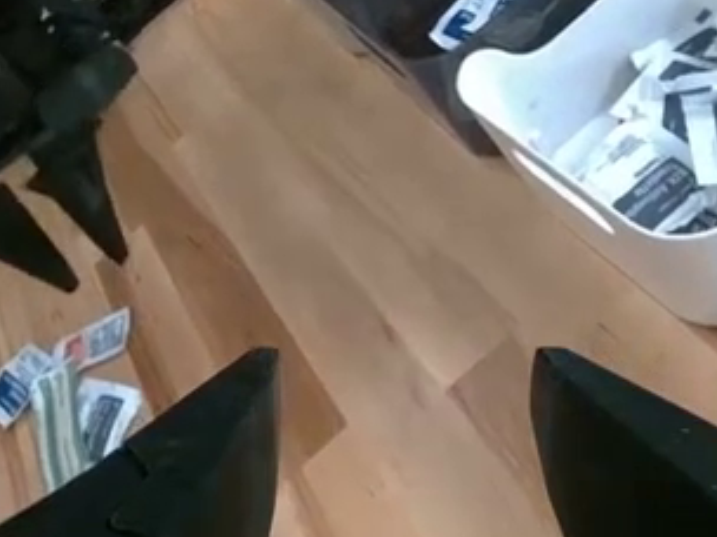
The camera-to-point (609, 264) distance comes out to thirty-three centimetres.
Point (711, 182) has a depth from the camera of twenty-nine centimetres.
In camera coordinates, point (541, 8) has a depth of thirty-three centimetres.
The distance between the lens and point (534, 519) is twenty-nine centimetres.
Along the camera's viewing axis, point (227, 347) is forty-one centimetres out.
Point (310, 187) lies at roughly forty-five centimetres from the camera.
